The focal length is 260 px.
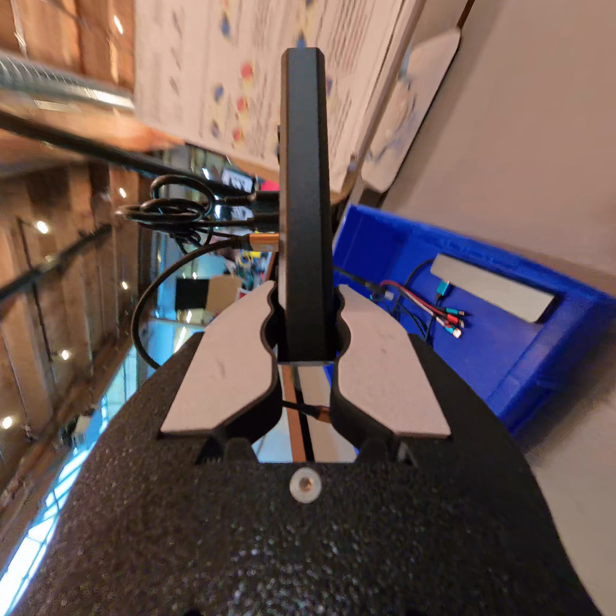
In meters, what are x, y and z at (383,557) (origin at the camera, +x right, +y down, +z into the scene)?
(0.012, 0.039, 0.041)

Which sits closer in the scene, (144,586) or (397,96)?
(144,586)

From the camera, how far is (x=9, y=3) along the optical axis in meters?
2.575

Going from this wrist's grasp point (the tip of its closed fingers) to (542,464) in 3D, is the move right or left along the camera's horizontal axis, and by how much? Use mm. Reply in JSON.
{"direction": "right", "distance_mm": 180}

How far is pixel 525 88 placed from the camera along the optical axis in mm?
265

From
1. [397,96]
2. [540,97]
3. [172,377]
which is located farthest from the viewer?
[397,96]

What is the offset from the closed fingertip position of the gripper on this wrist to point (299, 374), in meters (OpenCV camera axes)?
(-0.024, 0.208, 0.618)

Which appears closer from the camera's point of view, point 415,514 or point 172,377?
point 415,514

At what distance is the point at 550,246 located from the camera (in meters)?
0.219

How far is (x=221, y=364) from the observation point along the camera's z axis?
0.080 m

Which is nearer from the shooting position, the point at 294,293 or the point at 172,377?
the point at 172,377

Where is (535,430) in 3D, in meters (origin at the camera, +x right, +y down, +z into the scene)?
(0.181, 0.097, 0.205)

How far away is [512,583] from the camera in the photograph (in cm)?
3.8

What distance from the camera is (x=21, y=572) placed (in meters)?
3.798

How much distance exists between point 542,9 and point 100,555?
49.1cm

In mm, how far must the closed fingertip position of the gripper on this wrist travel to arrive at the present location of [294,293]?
39

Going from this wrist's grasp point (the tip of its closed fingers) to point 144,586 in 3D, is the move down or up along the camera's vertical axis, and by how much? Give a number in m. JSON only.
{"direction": "down", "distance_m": 0.052}

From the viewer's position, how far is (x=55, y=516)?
4346 millimetres

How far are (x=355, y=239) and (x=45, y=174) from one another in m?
4.751

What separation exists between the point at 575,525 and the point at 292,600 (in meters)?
0.253

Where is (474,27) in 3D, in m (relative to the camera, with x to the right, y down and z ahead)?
(0.224, -0.379, 0.348)

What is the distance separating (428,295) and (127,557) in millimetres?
355

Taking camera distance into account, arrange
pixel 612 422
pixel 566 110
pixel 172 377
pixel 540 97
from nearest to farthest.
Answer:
pixel 172 377 < pixel 612 422 < pixel 566 110 < pixel 540 97

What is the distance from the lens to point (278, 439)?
688mm

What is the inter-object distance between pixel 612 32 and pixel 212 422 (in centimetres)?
38.8

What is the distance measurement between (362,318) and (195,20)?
0.573 meters

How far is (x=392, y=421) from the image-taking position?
0.210 ft
